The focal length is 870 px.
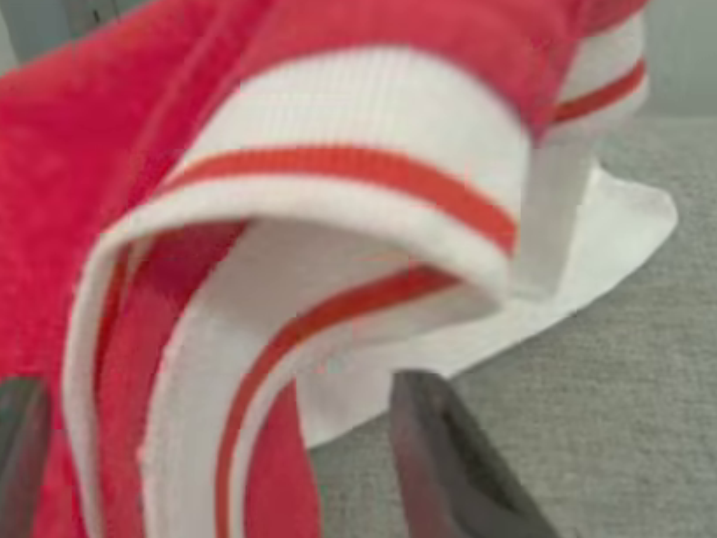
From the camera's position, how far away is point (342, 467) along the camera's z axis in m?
0.164

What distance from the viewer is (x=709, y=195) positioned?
0.221 m

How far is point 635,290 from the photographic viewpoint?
0.659 ft

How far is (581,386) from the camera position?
0.600 ft

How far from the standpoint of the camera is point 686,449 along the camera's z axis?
0.174 meters
